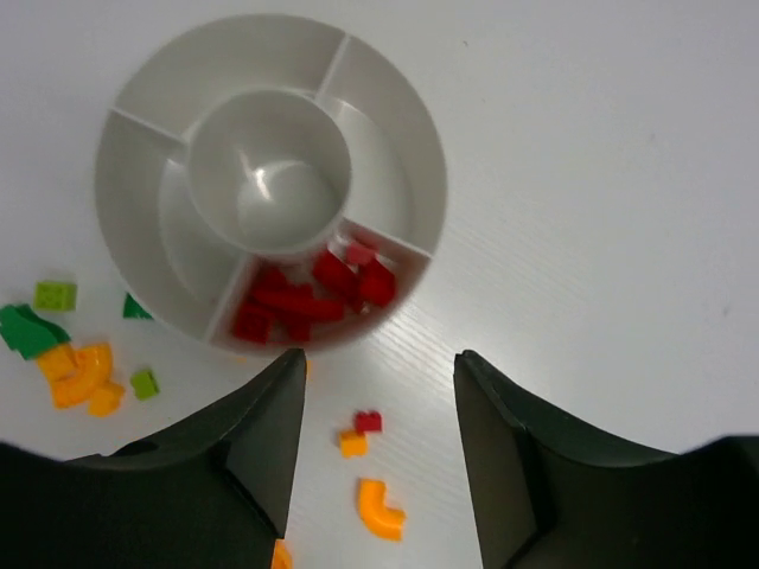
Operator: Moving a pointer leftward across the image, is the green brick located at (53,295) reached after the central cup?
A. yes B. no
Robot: A
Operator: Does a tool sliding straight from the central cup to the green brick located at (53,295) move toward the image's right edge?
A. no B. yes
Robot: A
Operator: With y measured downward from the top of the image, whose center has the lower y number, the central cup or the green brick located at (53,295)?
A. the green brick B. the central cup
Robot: B
